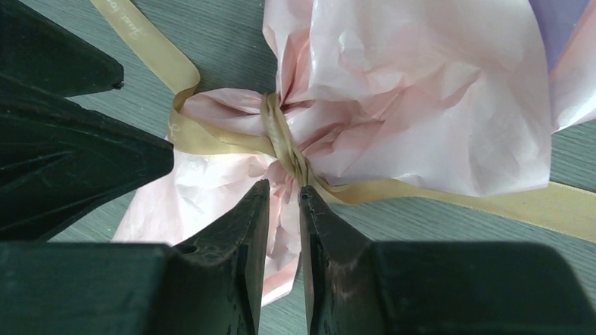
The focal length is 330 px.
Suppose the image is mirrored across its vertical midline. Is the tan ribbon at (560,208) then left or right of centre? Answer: left
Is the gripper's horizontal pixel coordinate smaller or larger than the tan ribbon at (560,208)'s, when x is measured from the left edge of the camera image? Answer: smaller
